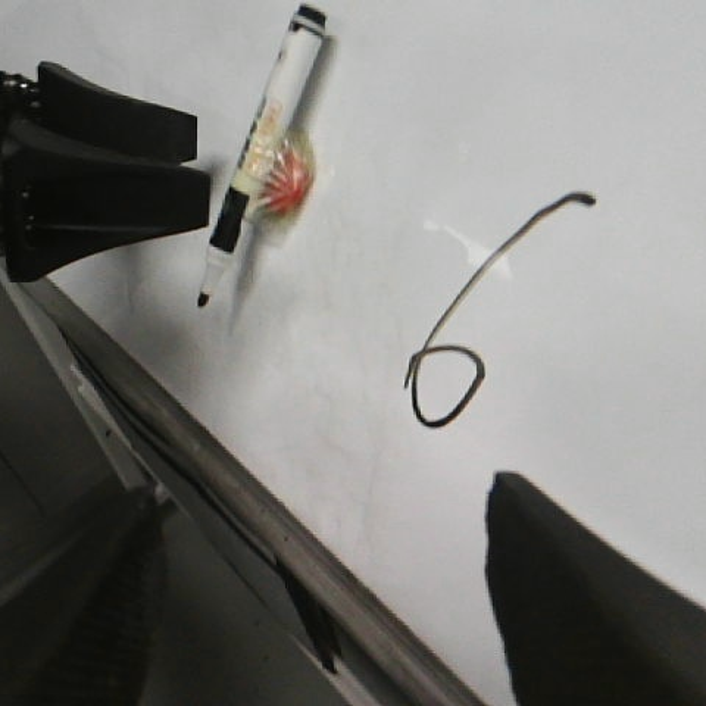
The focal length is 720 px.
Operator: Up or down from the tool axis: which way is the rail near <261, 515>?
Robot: down
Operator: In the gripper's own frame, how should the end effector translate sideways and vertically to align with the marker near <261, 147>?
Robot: left by 2.5 cm; up by 3.8 cm
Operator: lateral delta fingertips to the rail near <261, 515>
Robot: left by 2.7 cm
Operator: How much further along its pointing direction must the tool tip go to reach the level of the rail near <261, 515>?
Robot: 18.8 cm
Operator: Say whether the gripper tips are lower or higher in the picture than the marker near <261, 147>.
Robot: lower
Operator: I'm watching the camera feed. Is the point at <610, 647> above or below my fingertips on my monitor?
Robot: below
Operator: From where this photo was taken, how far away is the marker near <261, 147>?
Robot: 32.0 cm
